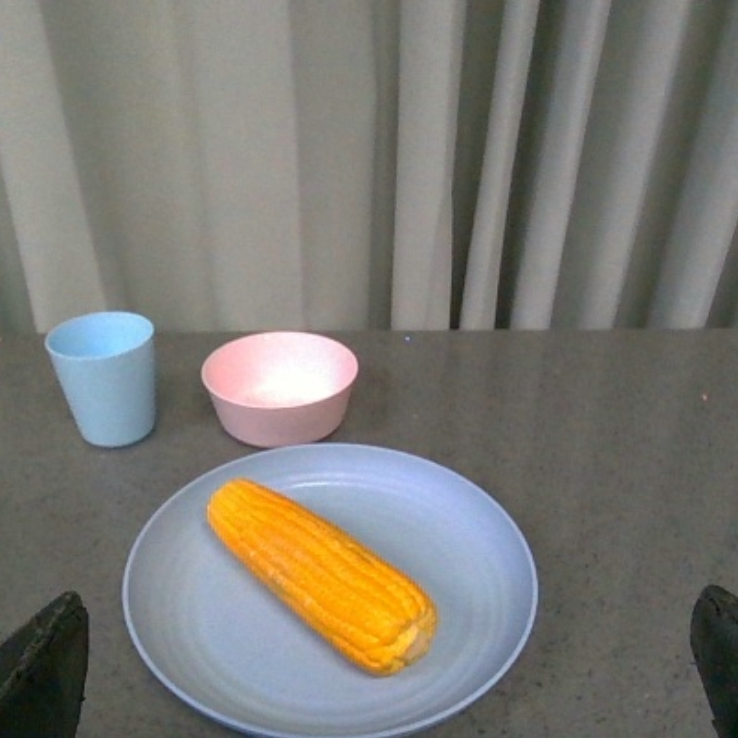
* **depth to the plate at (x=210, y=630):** 0.386 m
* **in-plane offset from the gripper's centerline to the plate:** left by 0.071 m; down by 0.209 m
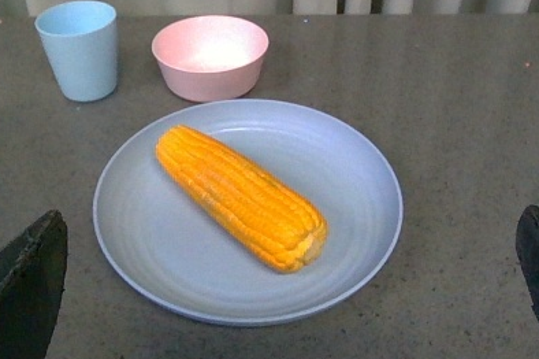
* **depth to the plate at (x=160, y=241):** 0.384 m
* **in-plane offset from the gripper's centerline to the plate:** left by 0.068 m; down by 0.208 m
